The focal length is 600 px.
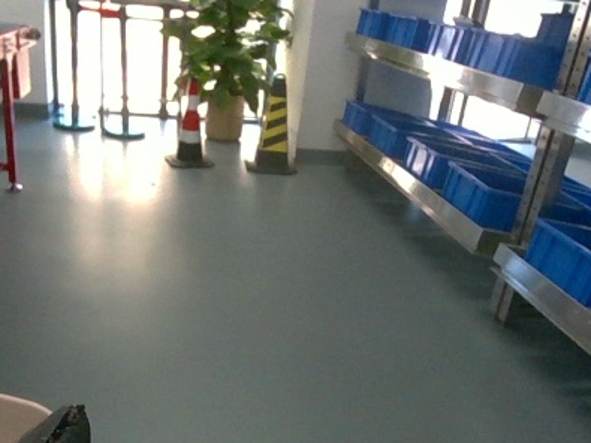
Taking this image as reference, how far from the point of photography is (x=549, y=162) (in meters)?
2.189

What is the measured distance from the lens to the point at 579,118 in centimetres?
188.1

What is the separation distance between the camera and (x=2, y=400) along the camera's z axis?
29.4 cm

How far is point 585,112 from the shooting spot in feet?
6.088

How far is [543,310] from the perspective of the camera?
1.974 metres

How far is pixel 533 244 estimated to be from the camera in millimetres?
2094
